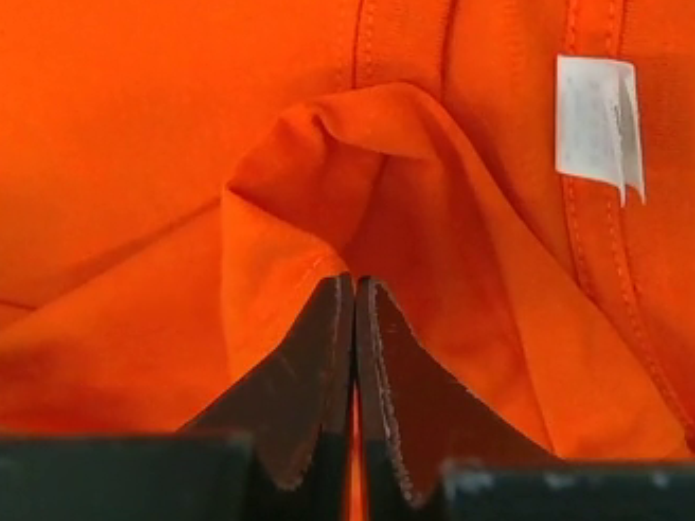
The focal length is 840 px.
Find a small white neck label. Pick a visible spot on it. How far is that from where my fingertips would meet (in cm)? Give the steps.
Where the fingertips would meet: pixel (354, 300), depth ≈ 14.9 cm
Small white neck label: pixel (598, 123), depth ≈ 17.0 cm
Forward = object depth - fingertip depth = 17.0 - 14.9 = 2.1 cm
Right of the fingertips ≈ 5.0 cm
Down from the fingertips ≈ -3.3 cm
Straight-line distance = sqrt(forward^2 + right^2 + down^2) = sqrt(2.1^2 + 5.0^2 + (-3.3)^2) = 6.3 cm
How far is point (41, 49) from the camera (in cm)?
21.3
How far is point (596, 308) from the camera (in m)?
0.188
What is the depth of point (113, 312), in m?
0.217
